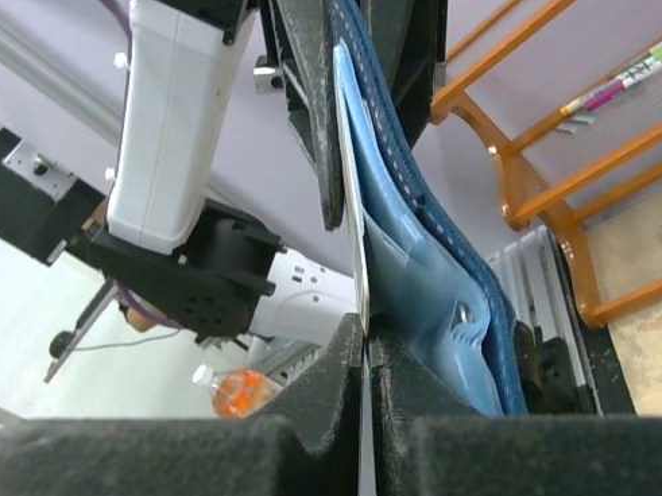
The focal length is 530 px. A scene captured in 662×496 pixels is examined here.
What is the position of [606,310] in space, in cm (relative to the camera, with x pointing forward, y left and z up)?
(53.0, -28.8, -6.5)

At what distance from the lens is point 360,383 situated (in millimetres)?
95

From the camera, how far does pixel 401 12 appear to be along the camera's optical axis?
16.4 cm

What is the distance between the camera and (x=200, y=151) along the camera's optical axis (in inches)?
13.58

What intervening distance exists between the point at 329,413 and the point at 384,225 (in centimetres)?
5.6

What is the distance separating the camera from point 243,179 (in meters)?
0.746

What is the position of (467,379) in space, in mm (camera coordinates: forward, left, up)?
(117, -31, -30)

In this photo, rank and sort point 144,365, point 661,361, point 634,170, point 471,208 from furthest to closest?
point 144,365, point 471,208, point 634,170, point 661,361

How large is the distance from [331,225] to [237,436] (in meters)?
0.134

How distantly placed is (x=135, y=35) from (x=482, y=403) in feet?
0.875

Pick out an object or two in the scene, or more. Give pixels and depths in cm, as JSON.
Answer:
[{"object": "card holder", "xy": [429, 271], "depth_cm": 12.3}]

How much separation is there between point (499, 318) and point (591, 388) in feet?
1.567

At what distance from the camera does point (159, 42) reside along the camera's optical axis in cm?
29.3

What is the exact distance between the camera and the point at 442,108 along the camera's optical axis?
0.500 metres

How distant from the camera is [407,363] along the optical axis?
102mm

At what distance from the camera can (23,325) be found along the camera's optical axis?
2585mm

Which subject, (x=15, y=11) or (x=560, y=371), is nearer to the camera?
(x=560, y=371)
